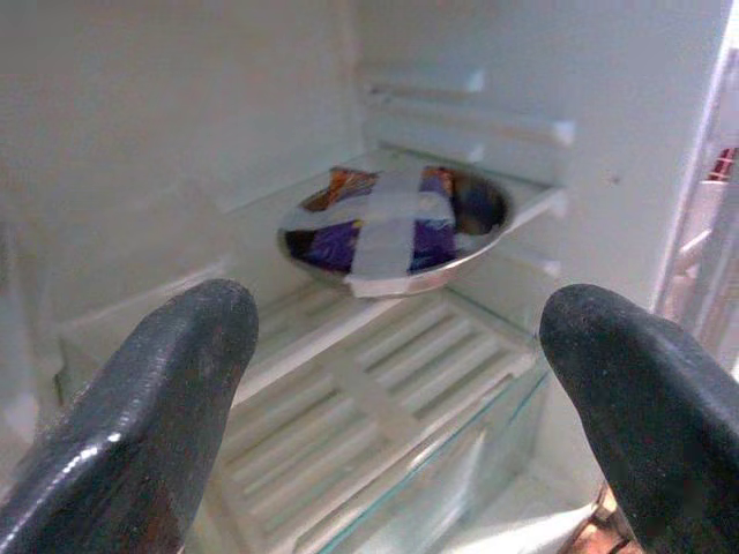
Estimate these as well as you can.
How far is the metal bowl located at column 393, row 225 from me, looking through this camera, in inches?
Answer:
The metal bowl located at column 393, row 225 sits about 12.2 in away.
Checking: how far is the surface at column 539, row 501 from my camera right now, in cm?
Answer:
Close to 58.4 cm.
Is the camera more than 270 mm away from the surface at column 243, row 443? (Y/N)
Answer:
Y
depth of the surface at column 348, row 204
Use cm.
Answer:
34.8 cm, roughly.
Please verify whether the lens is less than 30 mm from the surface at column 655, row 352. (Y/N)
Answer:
N
